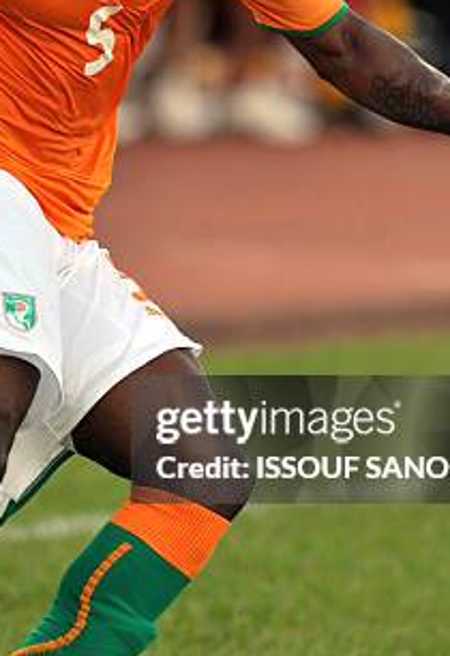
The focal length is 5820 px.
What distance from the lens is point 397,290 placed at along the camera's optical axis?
24.0 meters

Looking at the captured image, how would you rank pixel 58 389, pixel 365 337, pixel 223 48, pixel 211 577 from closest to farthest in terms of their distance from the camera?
pixel 58 389
pixel 211 577
pixel 365 337
pixel 223 48

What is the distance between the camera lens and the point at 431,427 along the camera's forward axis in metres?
10.8

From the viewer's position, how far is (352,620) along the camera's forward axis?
14634 millimetres

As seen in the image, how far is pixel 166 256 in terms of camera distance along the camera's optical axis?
24.9 meters

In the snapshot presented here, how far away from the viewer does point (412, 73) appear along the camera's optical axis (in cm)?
1156

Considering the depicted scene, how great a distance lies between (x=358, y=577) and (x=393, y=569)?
25 centimetres

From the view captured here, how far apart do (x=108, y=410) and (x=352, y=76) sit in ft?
3.74

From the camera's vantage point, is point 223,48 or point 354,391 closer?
point 354,391

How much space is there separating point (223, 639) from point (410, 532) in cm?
261

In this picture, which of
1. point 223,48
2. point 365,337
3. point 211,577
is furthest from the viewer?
point 223,48

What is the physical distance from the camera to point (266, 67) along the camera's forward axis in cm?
3335

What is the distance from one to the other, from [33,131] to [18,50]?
0.57 feet

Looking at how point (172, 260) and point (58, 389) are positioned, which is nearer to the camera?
point (58, 389)

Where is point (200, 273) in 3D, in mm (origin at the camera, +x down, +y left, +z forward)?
(-228, 103, 24328)

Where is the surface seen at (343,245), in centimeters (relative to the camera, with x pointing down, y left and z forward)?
(-37, -53, 2611)

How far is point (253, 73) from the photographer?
1302 inches

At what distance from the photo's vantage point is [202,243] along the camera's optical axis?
84.2 ft

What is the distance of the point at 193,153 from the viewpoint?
31.3m

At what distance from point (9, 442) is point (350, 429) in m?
0.74

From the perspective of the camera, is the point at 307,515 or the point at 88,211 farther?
the point at 307,515

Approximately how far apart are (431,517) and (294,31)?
5.71 m

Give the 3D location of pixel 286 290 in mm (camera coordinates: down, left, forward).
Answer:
(-153, -250, 23830)
